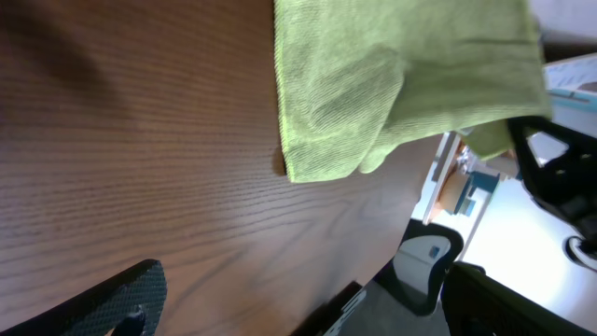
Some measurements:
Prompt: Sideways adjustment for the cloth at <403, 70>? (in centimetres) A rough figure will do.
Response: Right 10 cm

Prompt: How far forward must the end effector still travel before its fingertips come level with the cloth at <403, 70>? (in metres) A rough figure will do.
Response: 0.25 m

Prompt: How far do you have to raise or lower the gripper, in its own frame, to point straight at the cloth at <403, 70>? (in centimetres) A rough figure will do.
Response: Up 3 cm

